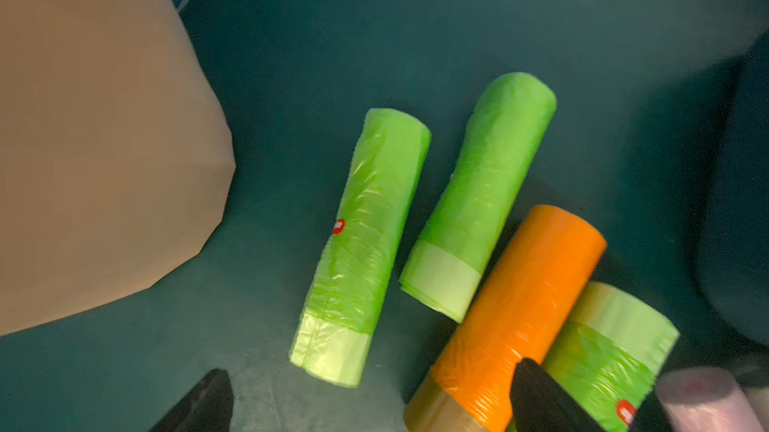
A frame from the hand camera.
How far is the labelled green roll at 616,339 from the end effector fingertips? Answer in a sentence.
The distance from the fingertips to the labelled green roll at 616,339 is 15.3cm.
Does the TCP fall short of the red sticker at 625,410 after 6.9cm along its heading? True or false?
False
Does reaching the red sticker at 625,410 mean moving the hand left or right? Answer in a sentence.
In this image, the red sticker at 625,410 sits on the gripper's right.
Along the gripper's pointing direction, would the orange roll at 529,294 lie beyond a 4cm advance? True or false?
True
Operator question: is the orange roll at 529,294 on the right of the gripper? True or false?
True
